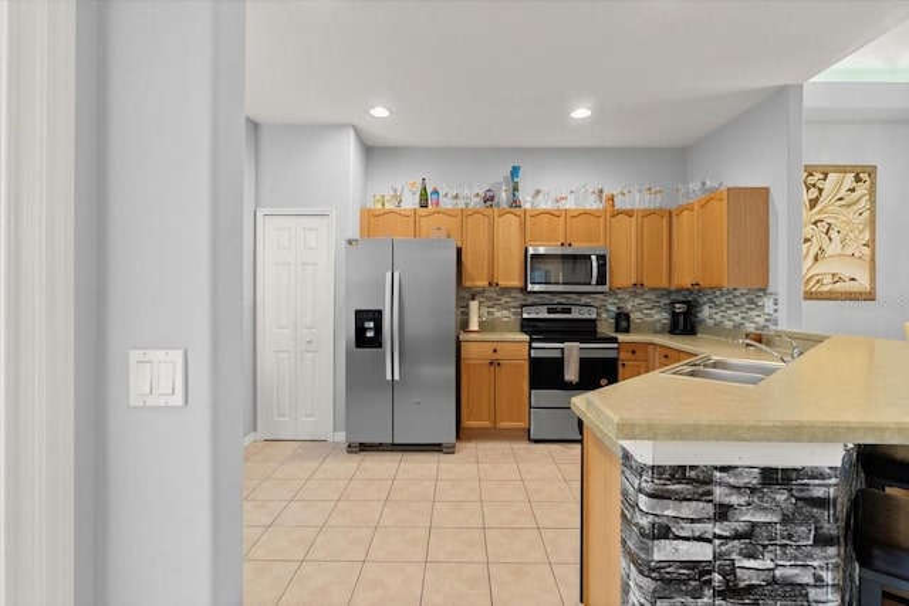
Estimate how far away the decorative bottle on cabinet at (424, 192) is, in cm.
487.9
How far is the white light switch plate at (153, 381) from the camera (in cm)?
104.8
